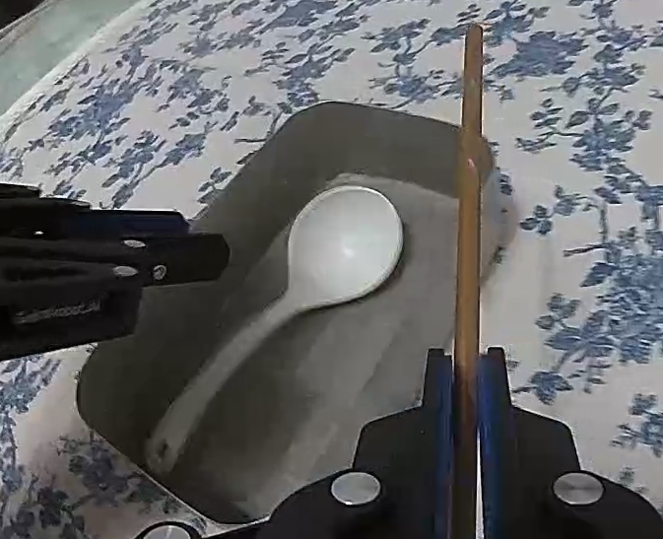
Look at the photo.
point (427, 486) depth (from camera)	0.083 meters
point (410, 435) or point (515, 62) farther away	Point (515, 62)
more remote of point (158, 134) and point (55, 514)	Point (158, 134)
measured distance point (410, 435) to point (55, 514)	0.263 meters
